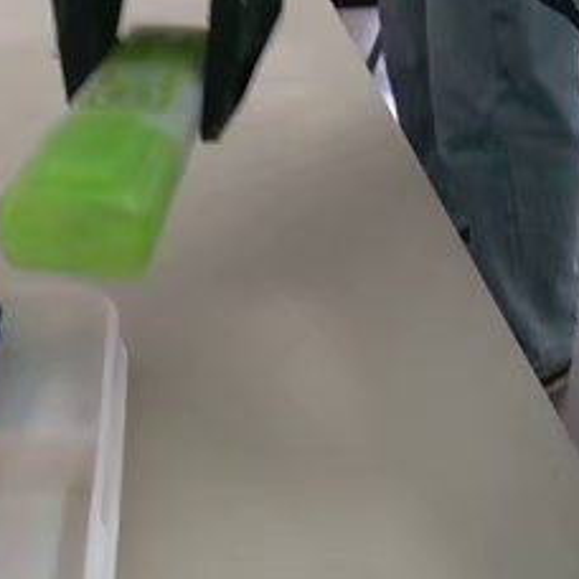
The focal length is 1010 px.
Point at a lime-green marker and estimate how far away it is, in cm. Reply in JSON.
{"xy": [85, 212], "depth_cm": 19.2}
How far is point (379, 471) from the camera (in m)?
0.23
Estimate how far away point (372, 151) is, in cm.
38.6
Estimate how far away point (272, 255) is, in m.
0.32
